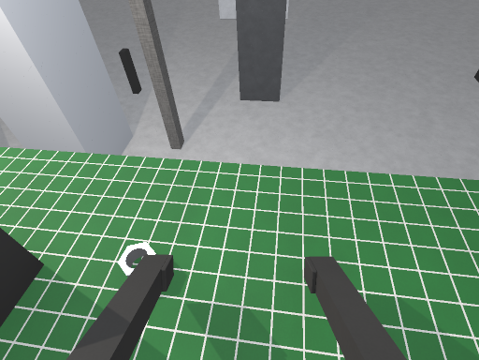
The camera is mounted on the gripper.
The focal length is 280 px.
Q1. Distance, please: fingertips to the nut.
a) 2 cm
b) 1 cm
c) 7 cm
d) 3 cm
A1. c

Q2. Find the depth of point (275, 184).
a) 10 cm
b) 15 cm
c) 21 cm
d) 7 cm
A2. c

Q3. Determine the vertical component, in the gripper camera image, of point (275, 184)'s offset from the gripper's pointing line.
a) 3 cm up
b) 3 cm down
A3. a

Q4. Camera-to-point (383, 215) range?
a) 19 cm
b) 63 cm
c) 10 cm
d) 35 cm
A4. a

